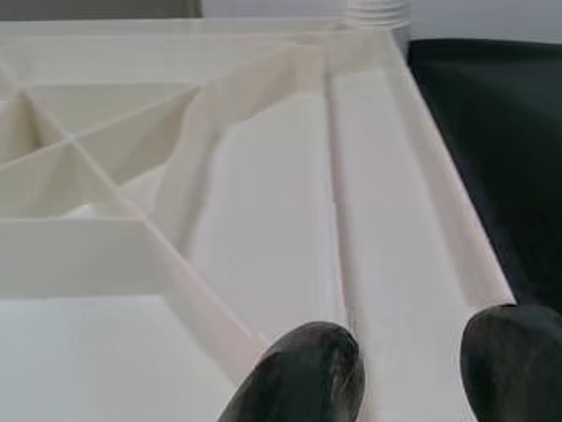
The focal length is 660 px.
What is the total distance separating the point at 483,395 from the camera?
0.279 feet

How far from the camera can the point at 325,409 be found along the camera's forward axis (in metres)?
0.07

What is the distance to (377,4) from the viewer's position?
0.50m

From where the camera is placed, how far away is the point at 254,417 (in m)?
0.07

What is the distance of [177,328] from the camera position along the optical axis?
0.596 feet

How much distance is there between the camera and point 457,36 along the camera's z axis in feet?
1.69

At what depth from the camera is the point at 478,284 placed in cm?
18.0

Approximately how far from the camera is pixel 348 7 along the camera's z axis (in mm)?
499

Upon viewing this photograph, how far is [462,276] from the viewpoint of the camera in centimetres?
18.7
